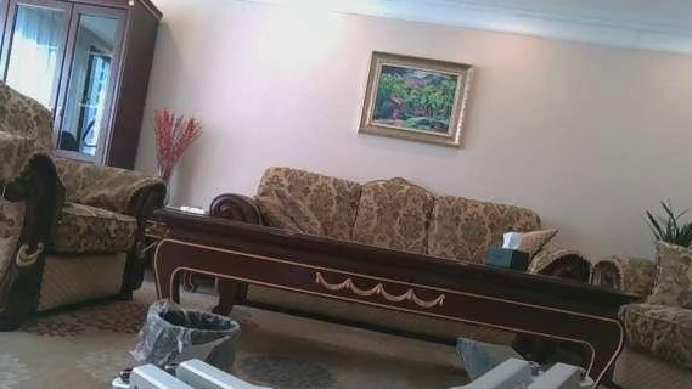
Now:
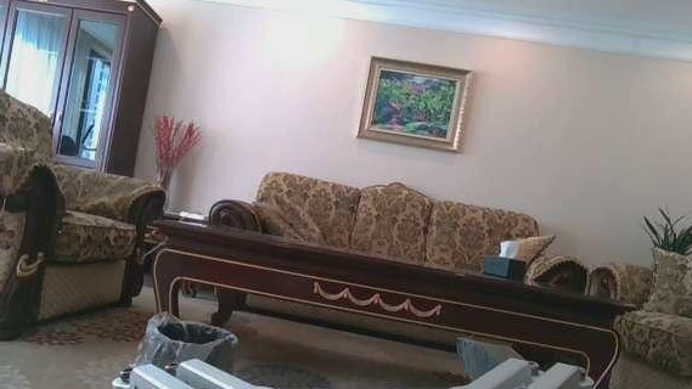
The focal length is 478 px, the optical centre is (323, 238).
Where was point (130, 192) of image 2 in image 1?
[131, 185]
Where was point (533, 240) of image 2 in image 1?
[535, 233]
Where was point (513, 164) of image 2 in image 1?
[515, 159]
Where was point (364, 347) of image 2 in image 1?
[365, 340]
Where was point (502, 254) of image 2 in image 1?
[506, 245]
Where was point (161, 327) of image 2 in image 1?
[162, 314]
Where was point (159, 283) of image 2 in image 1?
[160, 274]
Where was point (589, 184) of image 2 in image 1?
[591, 178]
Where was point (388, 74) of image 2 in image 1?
[389, 69]
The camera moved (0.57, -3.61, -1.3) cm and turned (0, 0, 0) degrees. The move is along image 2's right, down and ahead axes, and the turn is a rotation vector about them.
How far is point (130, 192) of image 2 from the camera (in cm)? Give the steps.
Match in image 1: (131, 185)
Lens distortion: small
Corrected for the turn = (131, 185) rotated by (0, 0, 0) degrees = (131, 185)
Shift in y = 185 − 192 = -7 px, too small to triangulate
Estimated depth ≈ 237.9 cm
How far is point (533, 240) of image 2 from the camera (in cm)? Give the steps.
Match in image 1: (535, 233)
Lens distortion: small
Corrected for the turn = (535, 233) rotated by (0, 0, 0) degrees = (535, 233)
Shift in y = 233 − 240 = -7 px, too small to triangulate
Estimated depth ≈ 294.7 cm
